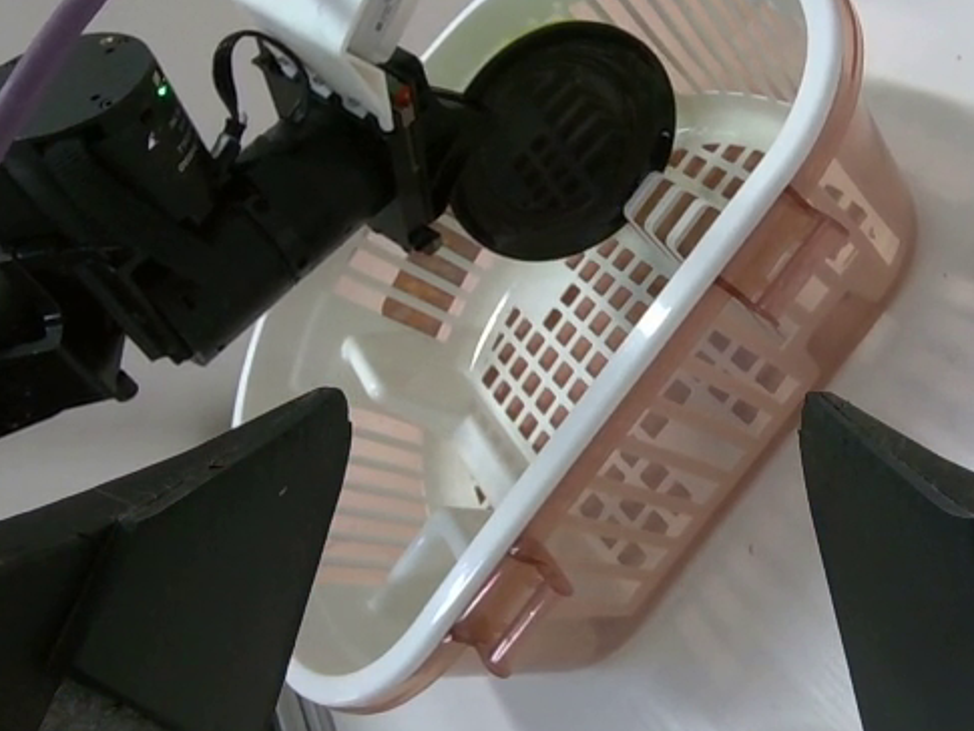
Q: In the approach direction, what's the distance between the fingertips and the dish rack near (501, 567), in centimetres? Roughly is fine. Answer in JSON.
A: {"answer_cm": 4}
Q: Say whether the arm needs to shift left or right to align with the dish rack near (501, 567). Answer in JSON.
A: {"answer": "left"}
